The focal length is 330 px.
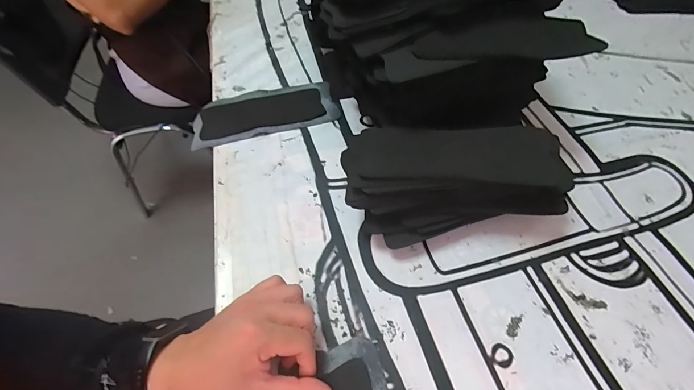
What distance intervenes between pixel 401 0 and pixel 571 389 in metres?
0.41

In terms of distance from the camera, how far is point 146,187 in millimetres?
1387

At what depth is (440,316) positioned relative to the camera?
0.34m

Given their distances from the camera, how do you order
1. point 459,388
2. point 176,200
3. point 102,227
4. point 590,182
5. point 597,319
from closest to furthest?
point 459,388 < point 597,319 < point 590,182 < point 176,200 < point 102,227

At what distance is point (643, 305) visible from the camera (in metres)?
0.35

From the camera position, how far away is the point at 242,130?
49.9 centimetres

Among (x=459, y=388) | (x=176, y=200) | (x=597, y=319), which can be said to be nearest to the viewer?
(x=459, y=388)

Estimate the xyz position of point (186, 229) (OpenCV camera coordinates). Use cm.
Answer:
(-69.1, 15.1, 142.0)

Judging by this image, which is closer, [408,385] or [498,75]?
[408,385]

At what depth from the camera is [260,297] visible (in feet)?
1.02

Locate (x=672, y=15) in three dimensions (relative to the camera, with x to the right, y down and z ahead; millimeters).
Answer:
(682, -377, 692)

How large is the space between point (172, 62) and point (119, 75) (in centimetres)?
29.8

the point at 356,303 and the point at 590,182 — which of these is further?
the point at 590,182

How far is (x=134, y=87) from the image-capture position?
1035 mm

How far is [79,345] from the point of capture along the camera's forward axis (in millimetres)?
310

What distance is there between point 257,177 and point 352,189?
17.0 centimetres

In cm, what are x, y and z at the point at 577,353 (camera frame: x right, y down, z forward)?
(22.6, 15.6, 32.4)

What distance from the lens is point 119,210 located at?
62.03 inches

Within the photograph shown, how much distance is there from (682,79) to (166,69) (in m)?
1.16

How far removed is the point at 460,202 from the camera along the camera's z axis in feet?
1.12

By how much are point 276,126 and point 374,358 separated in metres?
0.35

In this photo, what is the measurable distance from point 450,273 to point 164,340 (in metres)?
0.29

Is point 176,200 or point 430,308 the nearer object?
point 430,308
